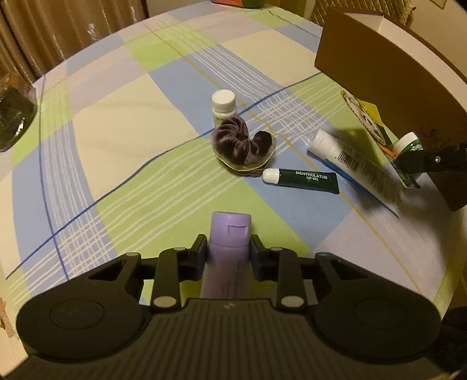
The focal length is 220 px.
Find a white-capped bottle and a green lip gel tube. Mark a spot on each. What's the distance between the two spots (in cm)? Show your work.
White-capped bottle: at (223, 104), depth ≈ 21.2 cm
Green lip gel tube: at (303, 180), depth ≈ 20.8 cm
Difference in the image plane ≈ 11.2 cm
Depth difference = 21.2 - 20.8 = 0.4 cm
Distance = √(difference in the image plane² + depth difference²) = √(11.2² + 0.4²) = 11.2 cm
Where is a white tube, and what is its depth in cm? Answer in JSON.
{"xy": [347, 158], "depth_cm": 20.4}
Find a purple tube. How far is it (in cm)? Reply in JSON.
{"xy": [229, 248], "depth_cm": 13.3}
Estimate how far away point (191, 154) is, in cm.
23.5
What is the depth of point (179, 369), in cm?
3.5
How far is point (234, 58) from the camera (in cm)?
32.2
